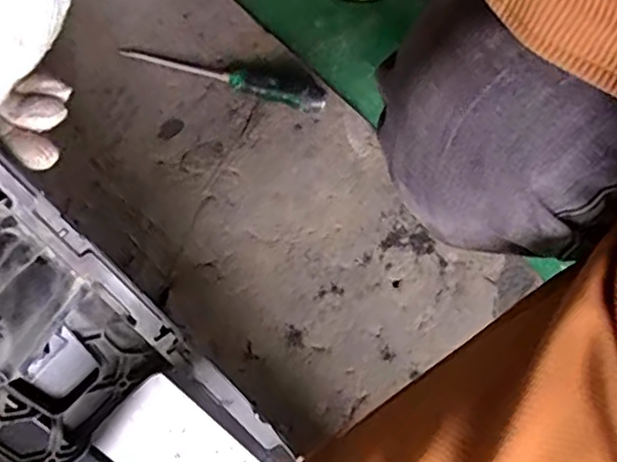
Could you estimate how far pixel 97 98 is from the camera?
73.5 centimetres

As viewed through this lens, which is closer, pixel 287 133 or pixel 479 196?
pixel 479 196

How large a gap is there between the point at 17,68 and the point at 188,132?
0.39 m

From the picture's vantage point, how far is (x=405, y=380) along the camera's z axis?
0.67 metres

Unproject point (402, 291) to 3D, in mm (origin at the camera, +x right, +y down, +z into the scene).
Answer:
(107, 69, 695)

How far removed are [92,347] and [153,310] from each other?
0.243 feet

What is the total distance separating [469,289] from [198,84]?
1.315 feet

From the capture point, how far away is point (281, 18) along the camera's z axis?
77.3 cm

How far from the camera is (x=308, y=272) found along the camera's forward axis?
0.70 meters

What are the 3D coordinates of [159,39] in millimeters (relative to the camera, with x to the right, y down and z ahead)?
(-183, -234, 749)

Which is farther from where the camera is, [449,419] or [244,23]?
[244,23]

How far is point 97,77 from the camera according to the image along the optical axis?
73.3 centimetres

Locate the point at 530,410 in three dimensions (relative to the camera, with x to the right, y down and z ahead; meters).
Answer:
(0.105, 0.085, 0.290)

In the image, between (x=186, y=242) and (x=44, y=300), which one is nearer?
(x=44, y=300)

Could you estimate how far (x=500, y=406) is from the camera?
310mm

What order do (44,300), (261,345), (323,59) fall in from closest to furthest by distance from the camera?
(44,300) < (261,345) < (323,59)

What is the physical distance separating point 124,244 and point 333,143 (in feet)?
0.89

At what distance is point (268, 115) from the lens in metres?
0.74

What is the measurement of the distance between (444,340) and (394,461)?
1.223 ft

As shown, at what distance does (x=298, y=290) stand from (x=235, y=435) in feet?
0.61

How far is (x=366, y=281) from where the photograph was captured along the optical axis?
27.44 inches

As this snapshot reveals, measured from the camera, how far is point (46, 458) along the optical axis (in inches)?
18.95

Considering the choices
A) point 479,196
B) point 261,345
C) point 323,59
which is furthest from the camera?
point 323,59
